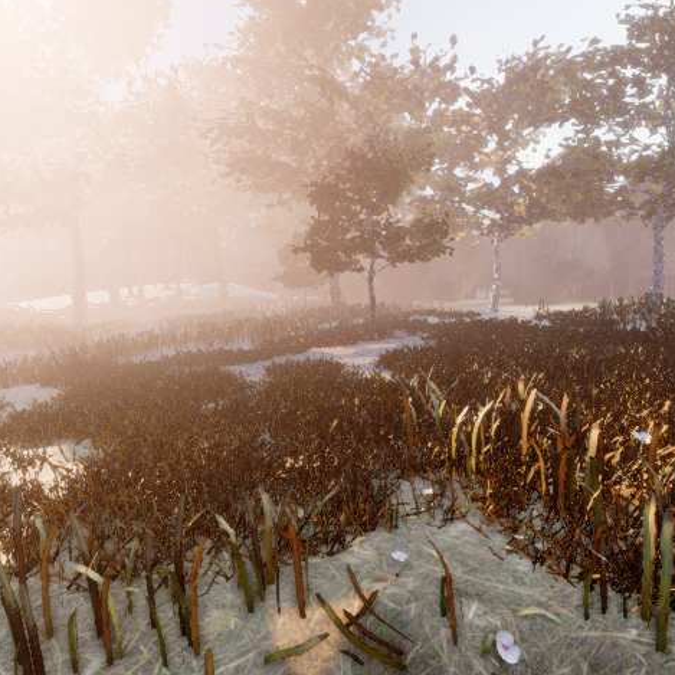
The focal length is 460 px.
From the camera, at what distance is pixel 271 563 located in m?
4.39

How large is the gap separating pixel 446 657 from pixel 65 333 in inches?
1435

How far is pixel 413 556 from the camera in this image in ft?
15.9

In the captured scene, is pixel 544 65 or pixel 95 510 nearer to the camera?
pixel 95 510

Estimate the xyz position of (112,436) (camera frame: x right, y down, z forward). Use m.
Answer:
(-4.60, 2.03, 9.04)

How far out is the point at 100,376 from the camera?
15748 millimetres

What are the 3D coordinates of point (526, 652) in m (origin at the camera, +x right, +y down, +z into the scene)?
(1.46, 2.48, 3.82)

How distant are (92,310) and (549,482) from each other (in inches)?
2478

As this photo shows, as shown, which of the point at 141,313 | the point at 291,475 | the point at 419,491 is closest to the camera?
the point at 419,491

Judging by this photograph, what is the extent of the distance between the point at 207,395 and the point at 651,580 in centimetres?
1031

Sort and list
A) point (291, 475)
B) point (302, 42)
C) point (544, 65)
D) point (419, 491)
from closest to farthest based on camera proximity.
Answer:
point (419, 491)
point (291, 475)
point (302, 42)
point (544, 65)

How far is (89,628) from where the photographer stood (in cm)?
395

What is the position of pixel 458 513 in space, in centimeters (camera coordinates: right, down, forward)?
(142, 210, 572)

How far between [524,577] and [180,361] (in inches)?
605

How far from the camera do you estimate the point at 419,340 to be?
2088 centimetres

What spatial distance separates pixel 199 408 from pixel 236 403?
91cm

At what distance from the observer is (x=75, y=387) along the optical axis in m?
13.3

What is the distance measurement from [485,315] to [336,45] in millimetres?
21921

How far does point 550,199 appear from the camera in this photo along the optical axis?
3420cm

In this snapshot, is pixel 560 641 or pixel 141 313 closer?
pixel 560 641

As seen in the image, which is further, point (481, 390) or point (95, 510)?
point (481, 390)

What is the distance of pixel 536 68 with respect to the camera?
3705cm

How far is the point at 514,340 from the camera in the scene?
17586mm
